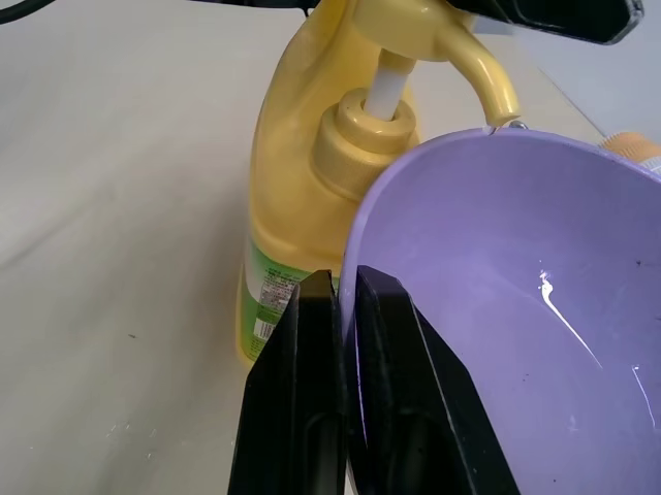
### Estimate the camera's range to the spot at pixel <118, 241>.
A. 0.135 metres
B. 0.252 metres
B. 0.252 metres

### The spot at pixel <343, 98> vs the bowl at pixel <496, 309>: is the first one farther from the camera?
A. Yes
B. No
B. No

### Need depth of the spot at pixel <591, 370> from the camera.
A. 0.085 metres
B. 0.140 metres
B. 0.140 metres

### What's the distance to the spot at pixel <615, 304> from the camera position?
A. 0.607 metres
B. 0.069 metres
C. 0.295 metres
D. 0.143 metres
D. 0.143 metres

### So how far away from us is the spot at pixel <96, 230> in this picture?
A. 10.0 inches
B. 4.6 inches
A. 10.0 inches

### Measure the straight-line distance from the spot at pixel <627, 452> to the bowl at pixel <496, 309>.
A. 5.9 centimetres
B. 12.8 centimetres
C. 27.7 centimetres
A. 5.9 centimetres

